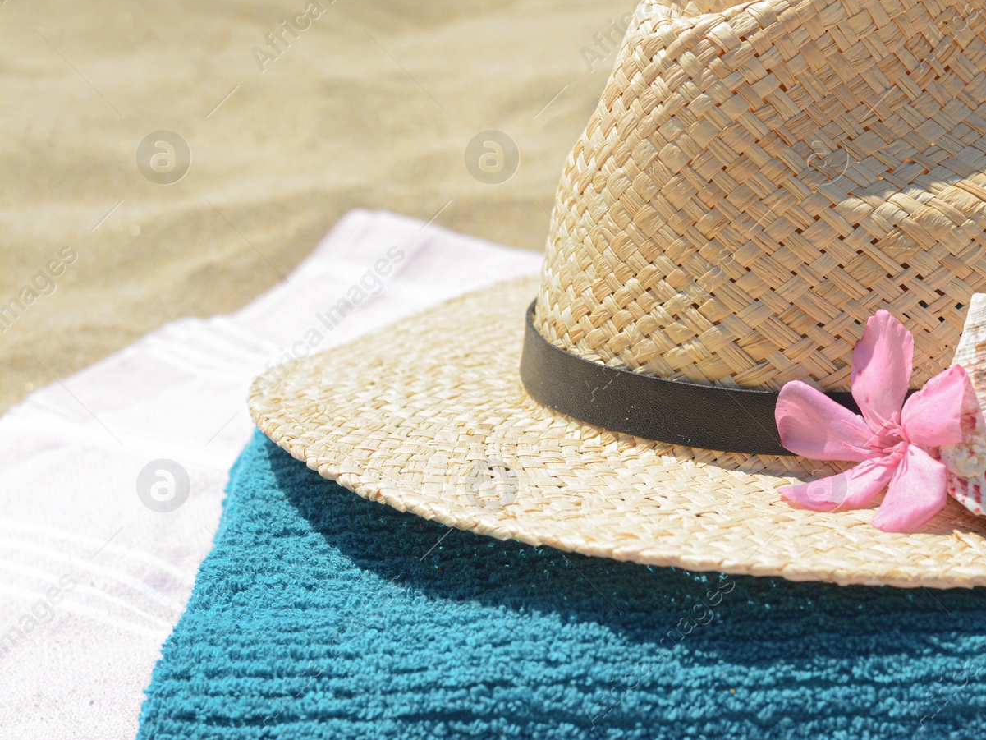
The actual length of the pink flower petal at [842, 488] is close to 3 centimetres.
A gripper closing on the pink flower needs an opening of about 5 centimetres.
